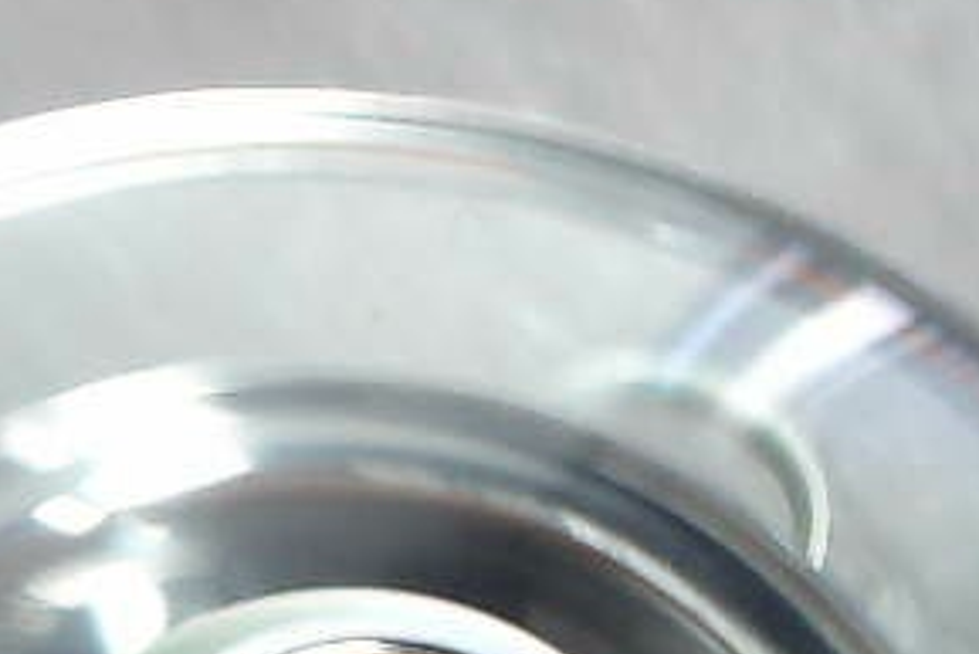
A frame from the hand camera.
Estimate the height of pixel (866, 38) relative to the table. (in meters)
0.000 meters
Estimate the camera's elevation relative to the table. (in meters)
0.390 meters
